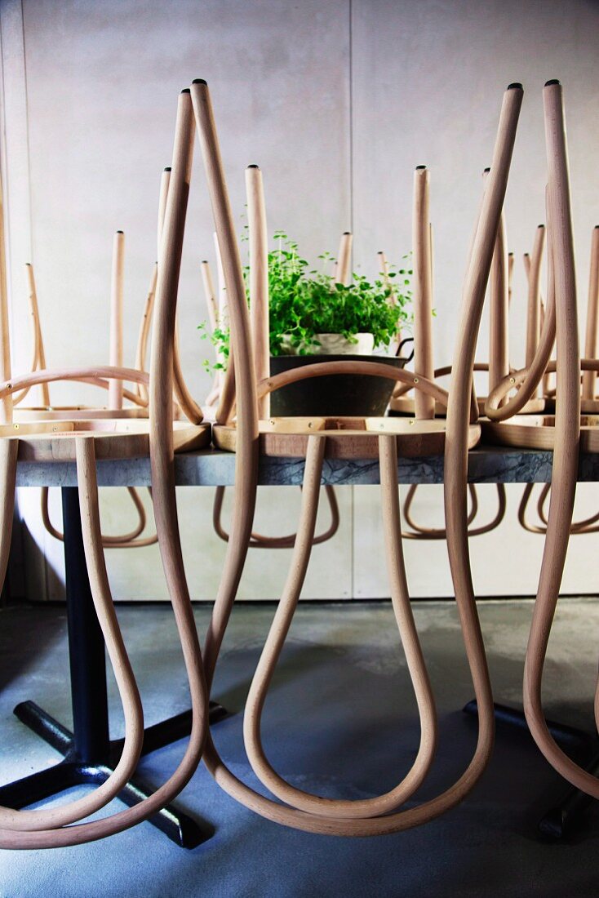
Determine whether the potted plant at pixel (330, 332) is narrower than 0.8 m. Answer: Yes
What would the bent wood loop at pixel (315, 452) measure tip to tip? Use a full sentence. Answer: Judging from the image, the bent wood loop at pixel (315, 452) is about 0.9 m long.
How long is the small green plant at pixel (323, 304) physically? Use a full sentence. Answer: The overall length of the small green plant at pixel (323, 304) works out to 0.4 m.
Report the depth value at the potted plant at pixel (330, 332). Use a full sentence. Answer: From the viewpoint of this photo, the potted plant at pixel (330, 332) is 1.6 m away.
Checking: how far is the bent wood loop at pixel (315, 452) from the small green plant at pixel (323, 304)? Use a full sentence. Answer: The real-world distance between the bent wood loop at pixel (315, 452) and the small green plant at pixel (323, 304) is approximately 0.5 m.
Which of the small green plant at pixel (323, 304) or the bent wood loop at pixel (315, 452) is the shorter distance from the camera? Use a full sentence. Answer: Between the small green plant at pixel (323, 304) and the bent wood loop at pixel (315, 452), the one closer to the camera is the bent wood loop.
